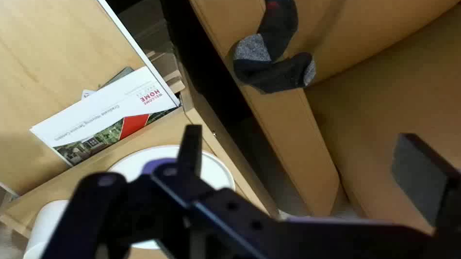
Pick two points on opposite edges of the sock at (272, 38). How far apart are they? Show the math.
True size ≈ 10.6 cm
Edges: (234, 51), (295, 31)
Apparent size = √((295 − 234)² + (51 − 31)²) = 64 px
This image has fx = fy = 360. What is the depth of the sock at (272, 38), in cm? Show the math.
Distance from the camera = focal length × true size / apparent size = 360 × 10.6 / 64 = 59.6 cm
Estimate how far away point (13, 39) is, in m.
0.502
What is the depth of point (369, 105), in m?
0.855
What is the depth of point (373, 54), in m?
0.953
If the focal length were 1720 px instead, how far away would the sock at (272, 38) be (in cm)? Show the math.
Distance from the camera = focal length × true size / apparent size = 1720 × 10.6 / 64 = 284.9 cm
